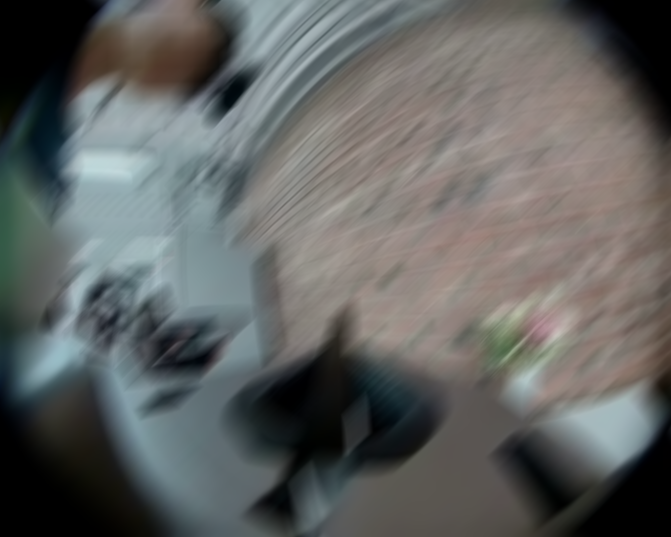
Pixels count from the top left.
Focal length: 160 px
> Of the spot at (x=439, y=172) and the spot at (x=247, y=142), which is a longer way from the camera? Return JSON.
{"estimate": "spot at (x=247, y=142)"}
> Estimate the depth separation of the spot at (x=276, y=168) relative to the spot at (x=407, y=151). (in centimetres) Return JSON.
{"estimate_cm": 61.3}
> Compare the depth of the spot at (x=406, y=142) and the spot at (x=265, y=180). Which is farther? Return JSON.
{"estimate": "spot at (x=265, y=180)"}
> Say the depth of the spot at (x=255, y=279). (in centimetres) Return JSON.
{"estimate_cm": 94.2}
